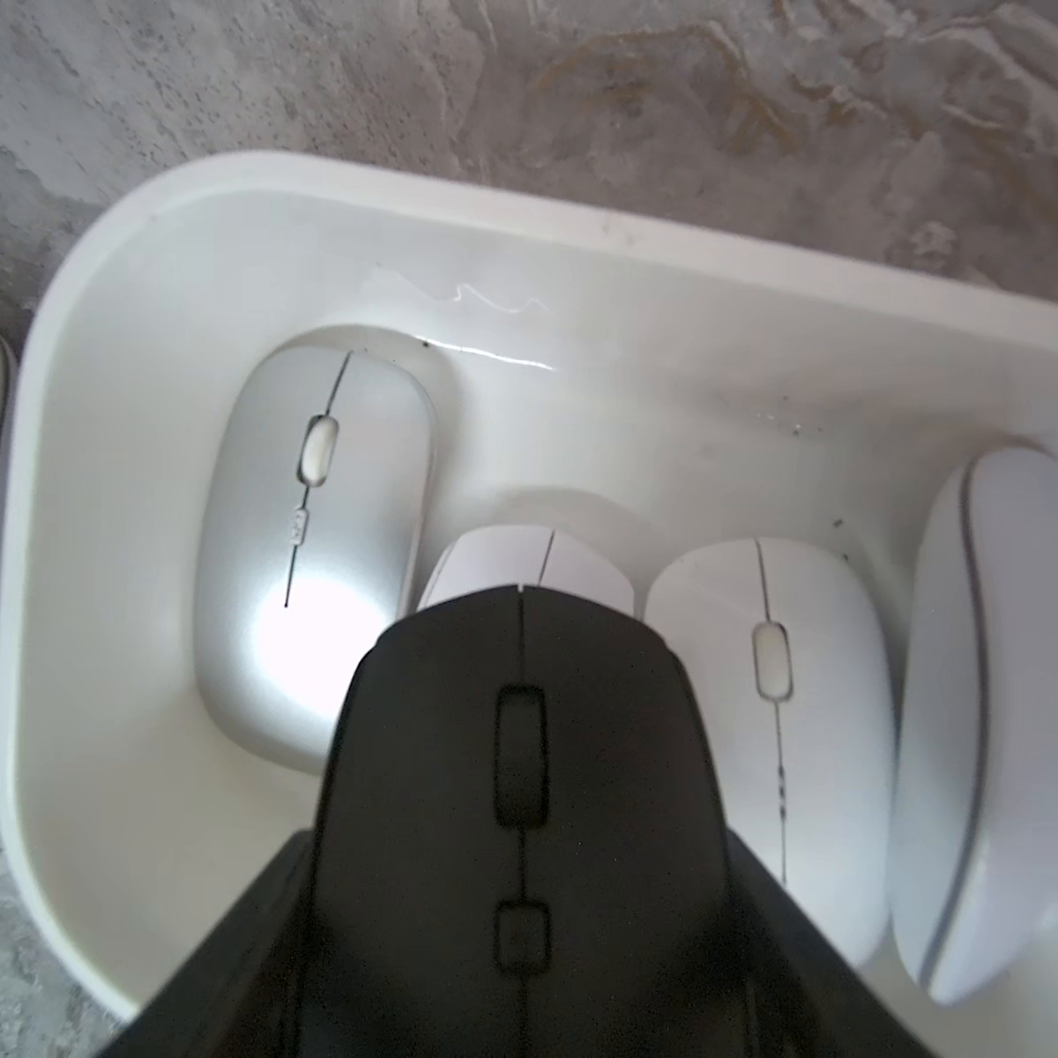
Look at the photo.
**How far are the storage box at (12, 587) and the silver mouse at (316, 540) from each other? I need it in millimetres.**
59

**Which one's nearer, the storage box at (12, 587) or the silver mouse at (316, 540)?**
storage box

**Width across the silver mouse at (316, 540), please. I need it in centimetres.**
5.8

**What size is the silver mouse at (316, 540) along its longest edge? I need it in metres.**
0.109

